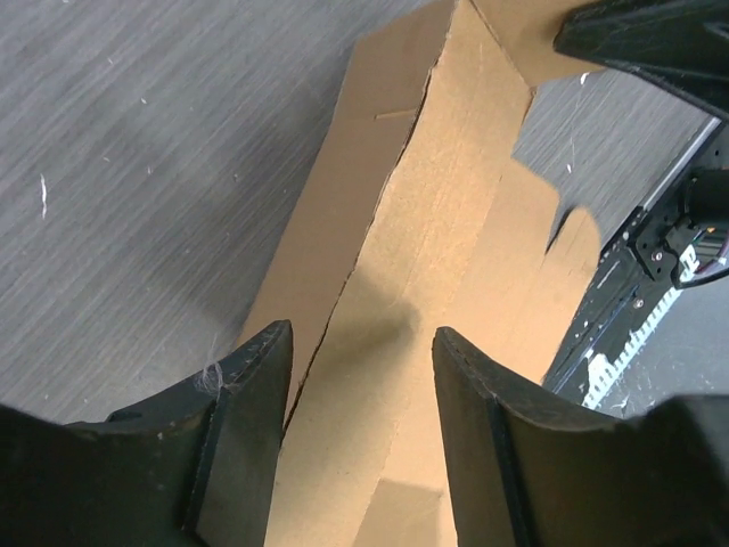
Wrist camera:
- Figure out the distance from the fingertips to the cardboard near (418, 228). Use a full sentence.
- Measured at the fingertips, my distance to the cardboard near (418, 228) is 39 millimeters.
